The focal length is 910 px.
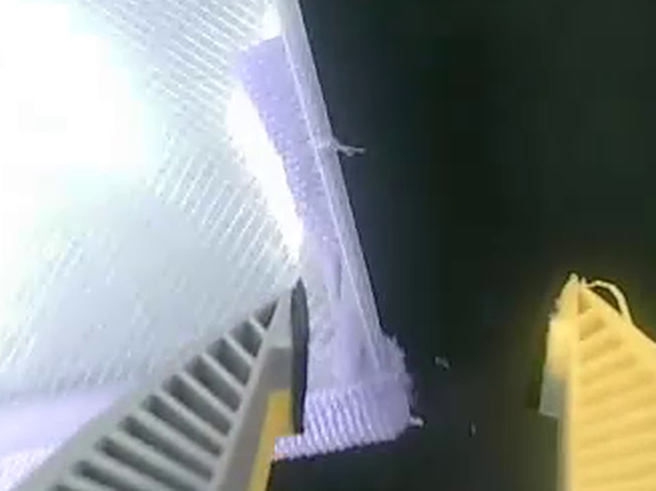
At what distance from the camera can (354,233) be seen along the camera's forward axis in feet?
0.58

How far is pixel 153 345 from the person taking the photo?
0.18 meters

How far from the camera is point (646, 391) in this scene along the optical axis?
0.10 m

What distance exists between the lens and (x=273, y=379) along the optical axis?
0.379 ft

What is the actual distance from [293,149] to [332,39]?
2.4 centimetres

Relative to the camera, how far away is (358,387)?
0.17 m

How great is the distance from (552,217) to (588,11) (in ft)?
0.14

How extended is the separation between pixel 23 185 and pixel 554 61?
0.11 metres

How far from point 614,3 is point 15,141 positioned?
0.12m

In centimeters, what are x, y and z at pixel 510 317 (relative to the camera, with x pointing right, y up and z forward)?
(3.5, -1.4, 17.2)

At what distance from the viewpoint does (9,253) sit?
186 millimetres

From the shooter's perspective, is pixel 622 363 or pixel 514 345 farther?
pixel 514 345

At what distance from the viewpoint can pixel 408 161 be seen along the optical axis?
0.583 ft

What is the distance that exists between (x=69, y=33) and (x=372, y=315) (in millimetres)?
85

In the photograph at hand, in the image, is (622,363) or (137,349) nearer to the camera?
(622,363)

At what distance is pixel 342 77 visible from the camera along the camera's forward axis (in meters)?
0.18

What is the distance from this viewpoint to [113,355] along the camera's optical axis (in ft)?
0.59

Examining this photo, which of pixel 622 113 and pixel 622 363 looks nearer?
pixel 622 363

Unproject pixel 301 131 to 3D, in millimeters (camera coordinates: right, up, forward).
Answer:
(-5, 23, 181)

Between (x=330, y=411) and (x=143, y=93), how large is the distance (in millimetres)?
74

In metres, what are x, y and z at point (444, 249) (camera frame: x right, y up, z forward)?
(0.022, -0.001, 0.175)
